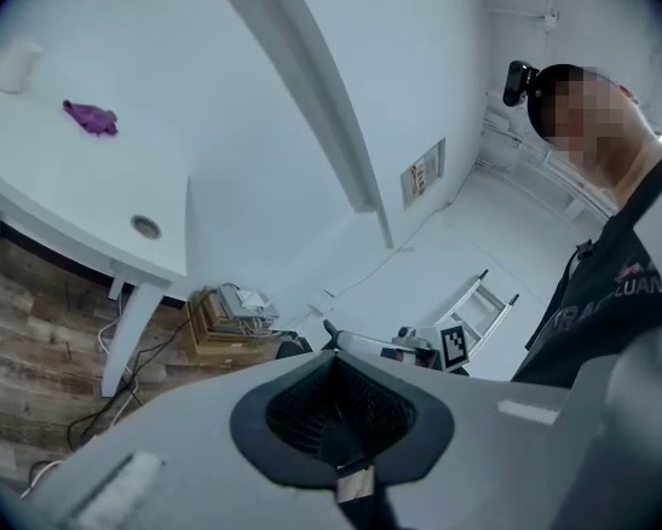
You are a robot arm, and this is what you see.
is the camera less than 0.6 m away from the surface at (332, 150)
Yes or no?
No
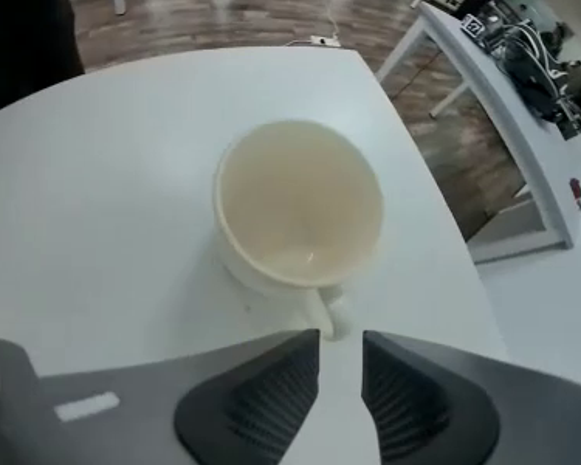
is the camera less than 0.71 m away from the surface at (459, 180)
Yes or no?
No
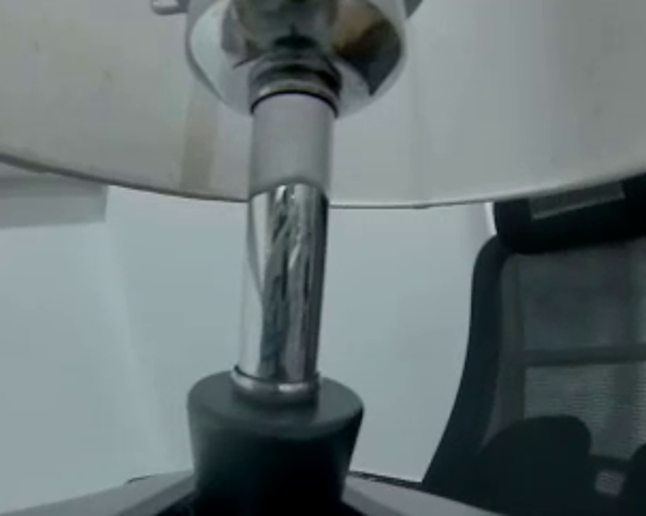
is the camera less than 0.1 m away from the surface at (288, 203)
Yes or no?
Yes
